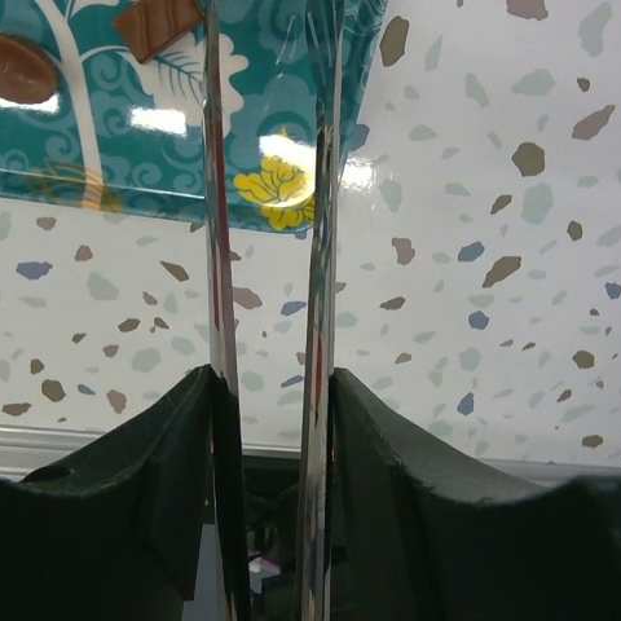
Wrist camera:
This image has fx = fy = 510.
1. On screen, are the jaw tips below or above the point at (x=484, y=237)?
below
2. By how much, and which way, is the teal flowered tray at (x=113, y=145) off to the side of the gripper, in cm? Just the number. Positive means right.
-7.8
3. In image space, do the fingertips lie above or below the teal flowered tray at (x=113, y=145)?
below
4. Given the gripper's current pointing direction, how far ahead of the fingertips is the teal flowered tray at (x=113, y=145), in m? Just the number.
0.139
